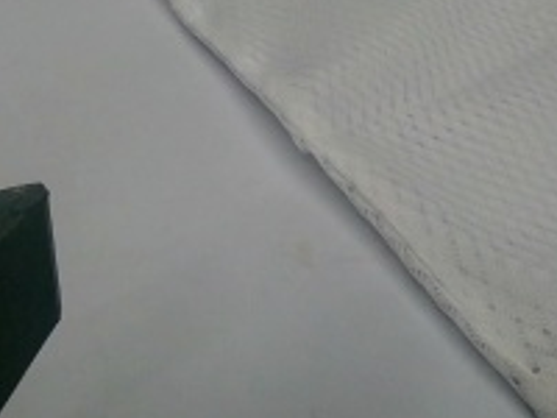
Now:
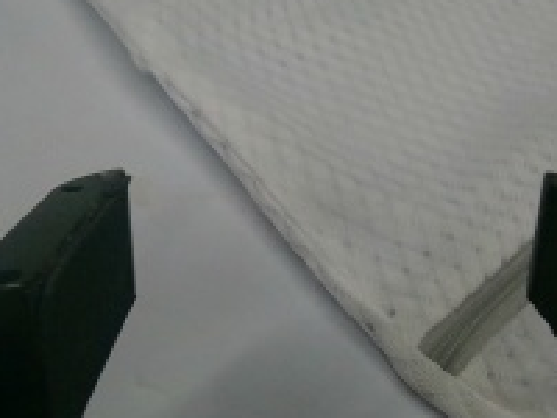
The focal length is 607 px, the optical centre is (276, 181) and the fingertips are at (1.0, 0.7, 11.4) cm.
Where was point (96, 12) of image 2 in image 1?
[261, 102]
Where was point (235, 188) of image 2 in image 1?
[386, 253]
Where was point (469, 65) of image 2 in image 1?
out of view
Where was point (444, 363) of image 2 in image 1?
out of view
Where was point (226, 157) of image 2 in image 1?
[379, 226]
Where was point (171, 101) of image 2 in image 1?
[328, 177]
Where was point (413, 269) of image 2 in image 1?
[554, 332]
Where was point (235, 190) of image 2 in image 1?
[386, 256]
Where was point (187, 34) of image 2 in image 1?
[339, 119]
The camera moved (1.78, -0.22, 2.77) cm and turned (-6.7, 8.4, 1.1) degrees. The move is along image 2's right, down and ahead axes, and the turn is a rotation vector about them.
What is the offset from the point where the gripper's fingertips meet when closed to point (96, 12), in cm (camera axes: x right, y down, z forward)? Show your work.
In image 1: (261, 102)
Lens distortion: small
With the camera's turn undone = (261, 102) rotated by (6.7, -8.4, -1.1) degrees = (167, 28)
Shift in x = 167 - 96 = 71 px
Pixels from centre = 167 - 276 = -109 px
Depth = (focal length · move right - pixels from centre · move ahead) / shift = (607 · 1.78 - (-109) · 2.77) / 71 = (1080.46 - (-301.93)) / 71 = 1382.39 / 71 = 19.5 cm
Right of the camera = (x - centre x) · depth / focal length = (96 - 276) · 19.5 / 607 = -5.8 cm
Down from the camera = (y - centre y) · depth / focal length = (12 - 181) · 19.5 / 607 = -5.4 cm
From the fingertips = (right, down, depth) - fingertips = (-5.8, -5.4, 19.5) - (1.0, 0.7, 11.4) = (-6.8, -6.1, 8.1) cm
Between the fingers? no
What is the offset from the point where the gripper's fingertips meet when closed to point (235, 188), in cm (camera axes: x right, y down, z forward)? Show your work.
In image 1: (386, 253)
Lens distortion: small
With the camera's turn undone = (386, 253) rotated by (6.7, -8.4, -1.1) degrees = (296, 180)
Shift in x = 296 - 235 = 61 px
Pixels from centre = 296 - 276 = 20 px
Depth = (focal length · move right - pixels from centre · move ahead) / shift = (607 · 1.78 - 20 · 2.77) / 61 = (1080.46 - 55.4) / 61 = 1025.06 / 61 = 16.8 cm
Right of the camera = (x - centre x) · depth / focal length = (235 - 276) · 16.8 / 607 = -1.1 cm
Down from the camera = (y - centre y) · depth / focal length = (188 - 181) · 16.8 / 607 = 0.2 cm
From the fingertips = (right, down, depth) - fingertips = (-1.1, 0.2, 16.8) - (1.0, 0.7, 11.4) = (-2.1, -0.5, 5.4) cm
Between the fingers? no
